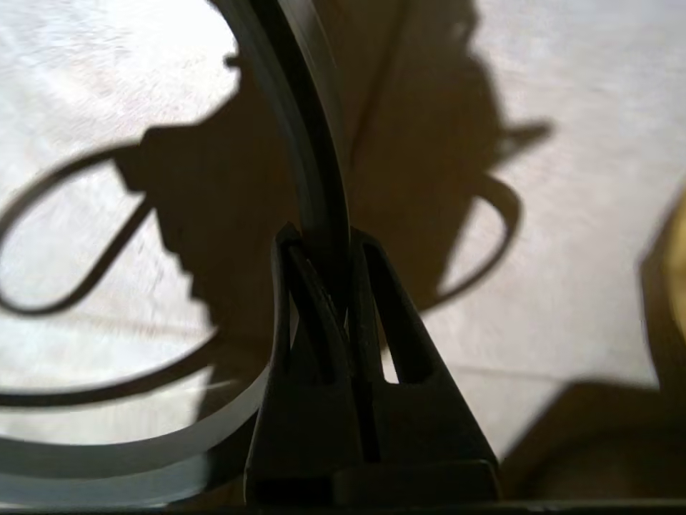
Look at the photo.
Could you work out the distance between point (366, 157) and point (221, 332)? I need it in cm. 10.9cm
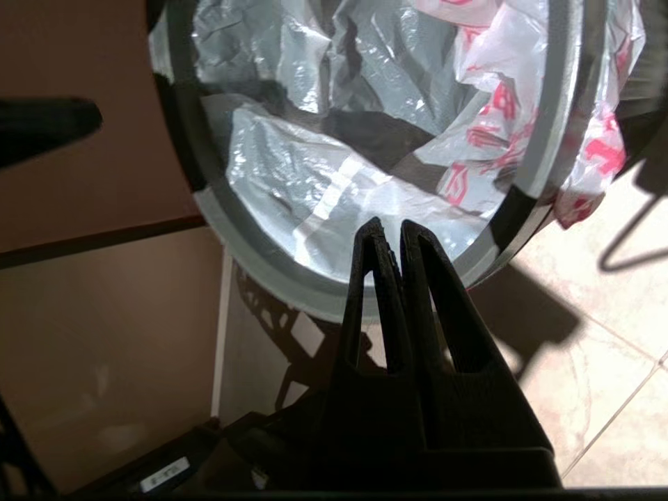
Could you work out the distance between the black bin at (655, 84) and point (316, 325)? I need it in cm. 58.7cm
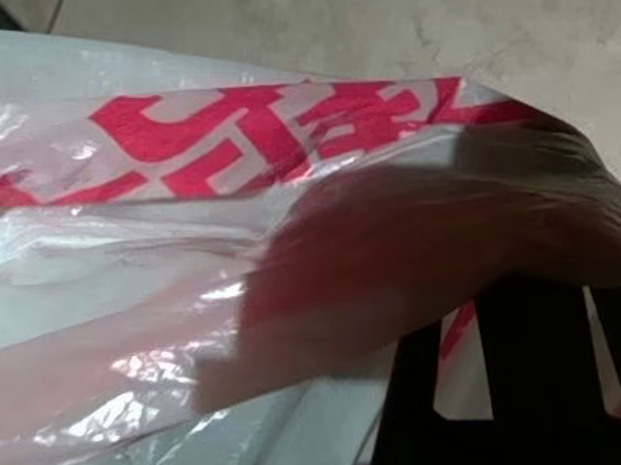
Could you work out the distance between point (445, 64) and point (176, 6)? I need it in cm. 13.8cm
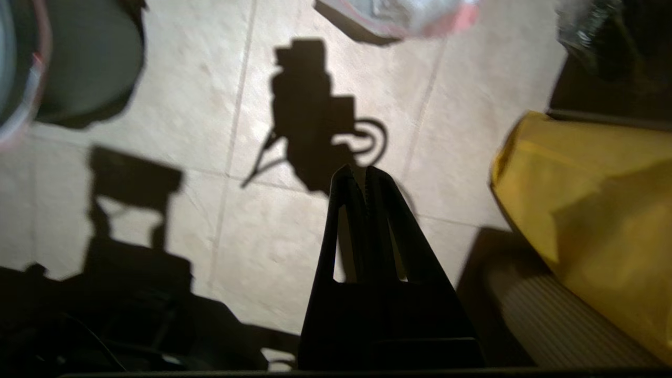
Could you work out the distance between the full trash bag at (403, 16) and point (311, 54)? I need it in cm. 22.6cm
